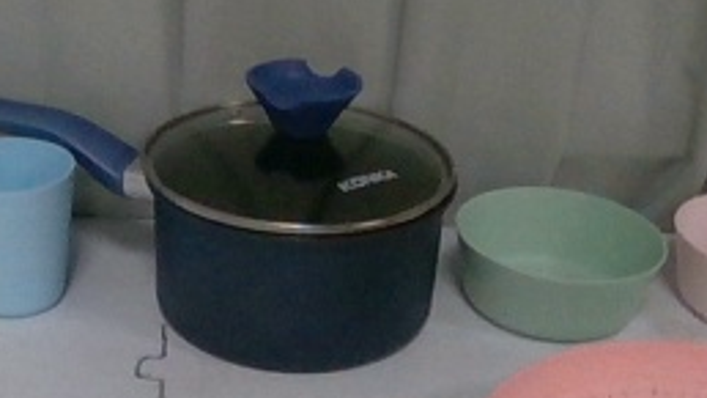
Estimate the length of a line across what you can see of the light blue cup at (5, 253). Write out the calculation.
True size ≈ 10.2 cm
Edge pixels: (5, 138), (5, 317)
Size in the image = 317 - 138 = 179 px
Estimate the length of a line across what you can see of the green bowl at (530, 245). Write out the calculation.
True size ≈ 11.2 cm
Edge pixels: (461, 263), (661, 263)
Size in the image = 661 - 461 = 200 px
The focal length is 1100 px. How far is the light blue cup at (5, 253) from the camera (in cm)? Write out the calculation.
Depth = focal length × true size / size in the image = 1100 × 10.2 / 179 = 62.7 cm
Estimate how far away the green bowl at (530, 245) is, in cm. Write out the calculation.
Depth = focal length × true size / size in the image = 1100 × 11.2 / 200 = 61.6 cm
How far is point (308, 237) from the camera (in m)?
0.53
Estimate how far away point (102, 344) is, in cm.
59.8
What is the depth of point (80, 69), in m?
0.65
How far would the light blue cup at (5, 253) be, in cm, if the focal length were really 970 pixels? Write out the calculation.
Depth = focal length × true size / size in the image = 970 × 10.2 / 179 = 55.3 cm
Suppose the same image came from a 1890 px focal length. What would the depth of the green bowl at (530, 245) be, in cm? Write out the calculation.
Depth = focal length × true size / size in the image = 1890 × 11.2 / 200 = 105.8 cm
